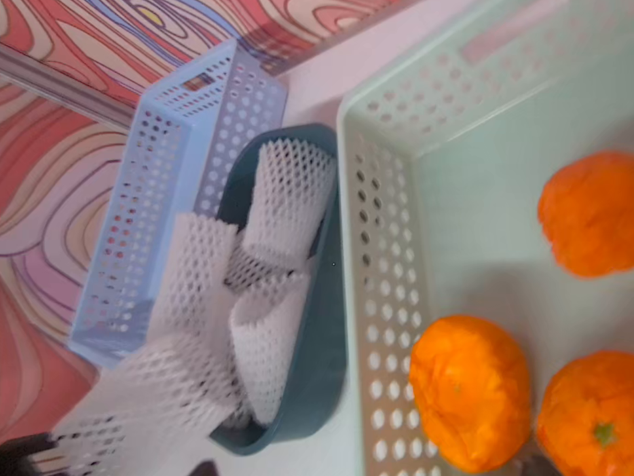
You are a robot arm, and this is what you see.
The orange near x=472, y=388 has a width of 63 millimetres.
